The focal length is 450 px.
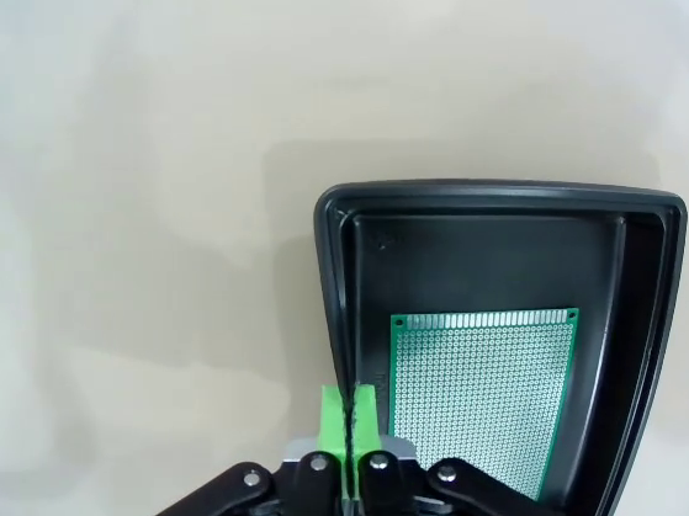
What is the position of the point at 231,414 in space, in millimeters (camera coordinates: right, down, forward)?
(-49, 66, 177)

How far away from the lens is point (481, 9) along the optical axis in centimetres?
14.3

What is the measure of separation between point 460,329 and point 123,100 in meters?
0.16

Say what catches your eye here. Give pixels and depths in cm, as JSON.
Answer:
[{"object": "green perforated board", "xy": [483, 400], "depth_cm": 17.8}]

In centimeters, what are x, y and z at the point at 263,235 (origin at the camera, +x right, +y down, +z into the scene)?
(-3.0, -0.8, 16.0)

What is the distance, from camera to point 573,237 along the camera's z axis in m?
0.16

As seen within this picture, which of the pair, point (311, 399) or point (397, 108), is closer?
point (397, 108)

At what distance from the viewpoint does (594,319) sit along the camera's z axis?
0.17 m

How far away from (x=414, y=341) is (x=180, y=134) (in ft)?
0.39

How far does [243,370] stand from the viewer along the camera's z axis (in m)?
0.17

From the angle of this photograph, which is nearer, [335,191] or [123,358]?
[335,191]

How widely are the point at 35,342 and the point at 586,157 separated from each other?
0.828 feet

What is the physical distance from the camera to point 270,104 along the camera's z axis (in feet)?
0.49

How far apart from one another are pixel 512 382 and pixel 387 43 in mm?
145

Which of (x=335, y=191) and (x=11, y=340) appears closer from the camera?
(x=335, y=191)

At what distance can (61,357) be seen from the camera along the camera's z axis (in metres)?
0.17

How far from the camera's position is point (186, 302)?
16.5cm

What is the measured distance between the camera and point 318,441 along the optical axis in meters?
0.12
